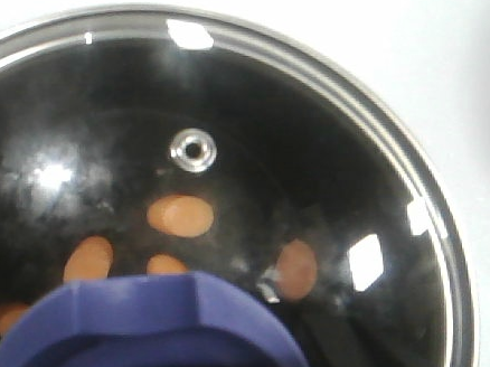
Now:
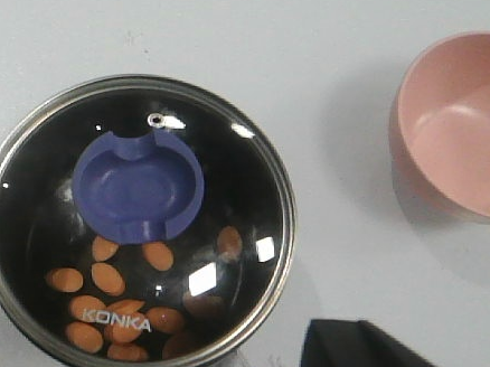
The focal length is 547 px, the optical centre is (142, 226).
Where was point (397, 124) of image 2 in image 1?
out of view
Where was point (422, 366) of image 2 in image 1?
on the gripper
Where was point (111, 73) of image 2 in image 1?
out of view
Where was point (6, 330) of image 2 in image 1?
out of view
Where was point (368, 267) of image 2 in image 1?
out of view
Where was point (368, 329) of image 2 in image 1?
on the gripper
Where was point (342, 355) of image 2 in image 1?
on the gripper
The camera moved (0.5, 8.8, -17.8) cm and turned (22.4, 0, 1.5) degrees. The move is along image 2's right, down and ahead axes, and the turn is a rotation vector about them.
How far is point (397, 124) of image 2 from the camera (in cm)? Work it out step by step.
Match in image 1: out of view, so can't triangulate
Depth: about 35.2 cm
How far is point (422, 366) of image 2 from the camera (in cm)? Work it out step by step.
Match in image 1: it moves with the camera, so can't triangulate
Depth: about 8.6 cm
